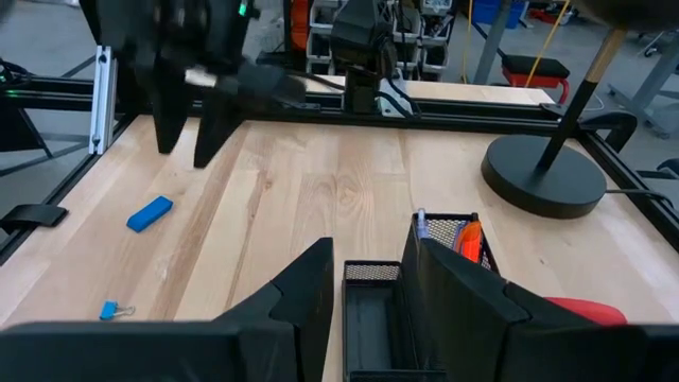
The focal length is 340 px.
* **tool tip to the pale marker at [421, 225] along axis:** 14.5 centimetres
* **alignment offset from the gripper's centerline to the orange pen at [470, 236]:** right: 8.1 centimetres; down: 5.9 centimetres
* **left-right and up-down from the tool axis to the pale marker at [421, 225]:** right: 5.2 centimetres; down: 6.2 centimetres
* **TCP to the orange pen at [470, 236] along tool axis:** 12.2 centimetres
